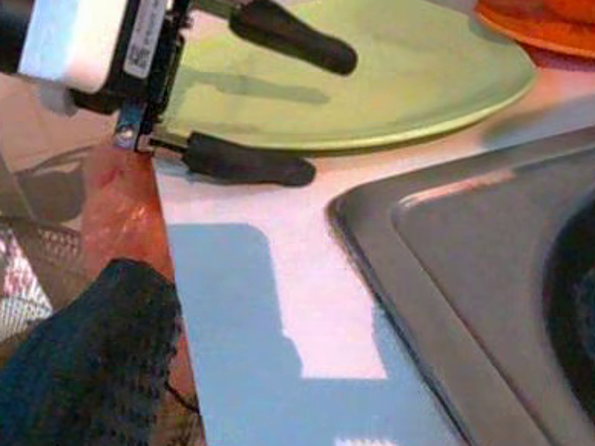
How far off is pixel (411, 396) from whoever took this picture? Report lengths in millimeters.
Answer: 185
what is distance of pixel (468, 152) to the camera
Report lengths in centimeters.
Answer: 28.9
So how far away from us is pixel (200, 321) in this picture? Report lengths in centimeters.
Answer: 23.3
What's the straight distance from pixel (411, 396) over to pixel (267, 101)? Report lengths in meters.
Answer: 0.224
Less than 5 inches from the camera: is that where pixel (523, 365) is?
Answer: no
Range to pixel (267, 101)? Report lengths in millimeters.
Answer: 363
